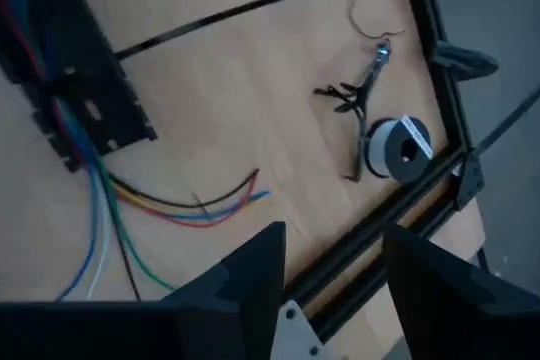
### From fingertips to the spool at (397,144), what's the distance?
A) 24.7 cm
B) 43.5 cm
A

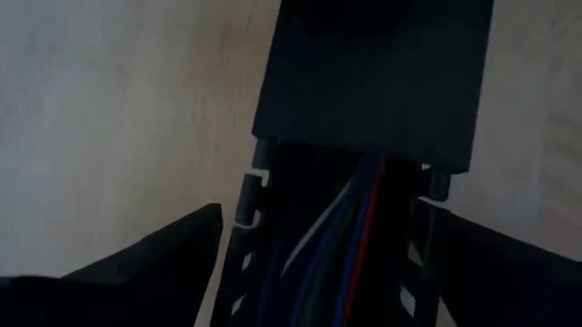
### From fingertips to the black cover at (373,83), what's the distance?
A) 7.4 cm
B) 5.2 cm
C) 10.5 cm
B

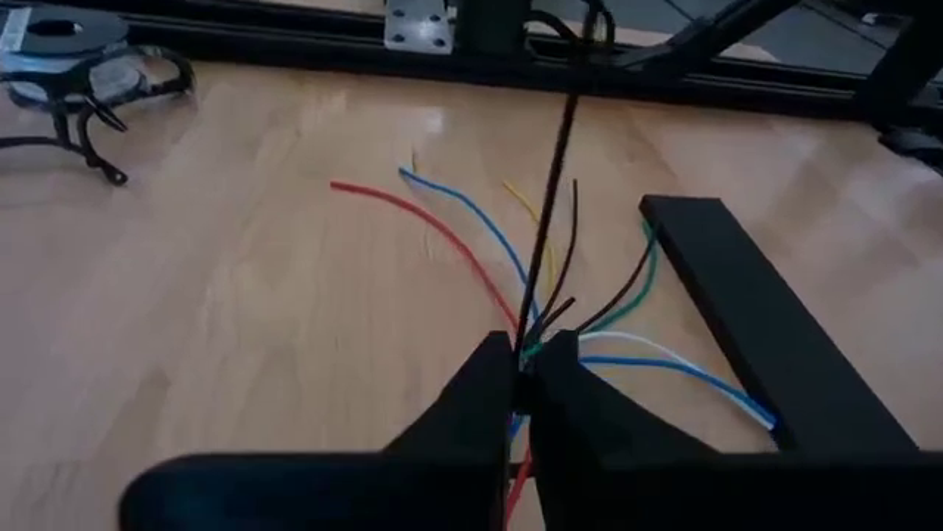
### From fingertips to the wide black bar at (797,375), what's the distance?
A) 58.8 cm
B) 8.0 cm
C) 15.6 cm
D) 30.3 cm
C

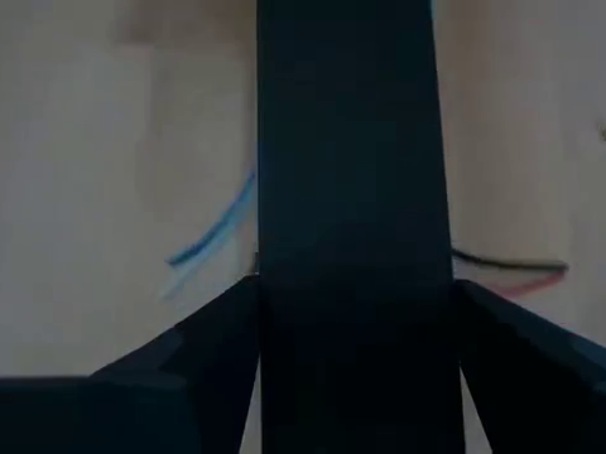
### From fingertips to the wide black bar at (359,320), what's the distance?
1.5 cm

